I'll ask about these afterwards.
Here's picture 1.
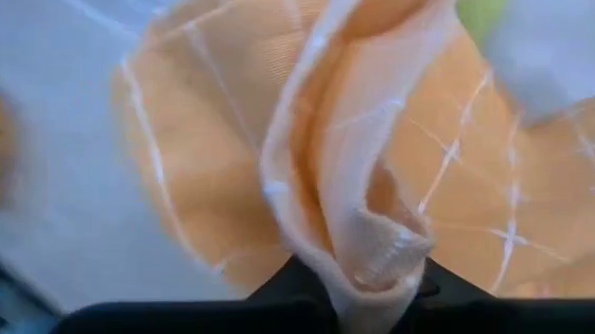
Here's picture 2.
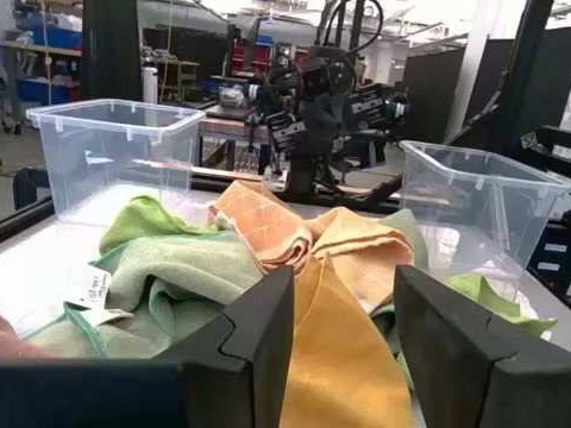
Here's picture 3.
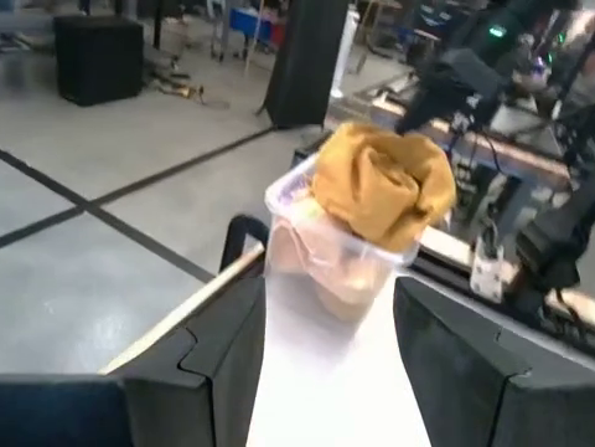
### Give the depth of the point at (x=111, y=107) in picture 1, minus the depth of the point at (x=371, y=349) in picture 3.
-13.5 centimetres

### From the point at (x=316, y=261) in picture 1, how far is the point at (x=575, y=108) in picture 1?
26.7 centimetres

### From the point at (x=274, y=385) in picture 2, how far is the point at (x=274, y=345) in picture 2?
0.9 centimetres

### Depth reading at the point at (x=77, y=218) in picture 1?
42.7 centimetres

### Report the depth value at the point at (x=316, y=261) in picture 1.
7.2 centimetres

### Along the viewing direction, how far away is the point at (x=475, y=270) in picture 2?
56.2 centimetres

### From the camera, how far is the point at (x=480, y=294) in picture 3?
64.3 centimetres

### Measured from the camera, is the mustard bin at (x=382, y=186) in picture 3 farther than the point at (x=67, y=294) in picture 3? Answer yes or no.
No

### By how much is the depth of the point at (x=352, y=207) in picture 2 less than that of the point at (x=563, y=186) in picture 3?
66.0 centimetres

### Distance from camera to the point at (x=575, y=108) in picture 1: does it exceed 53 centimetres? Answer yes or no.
No

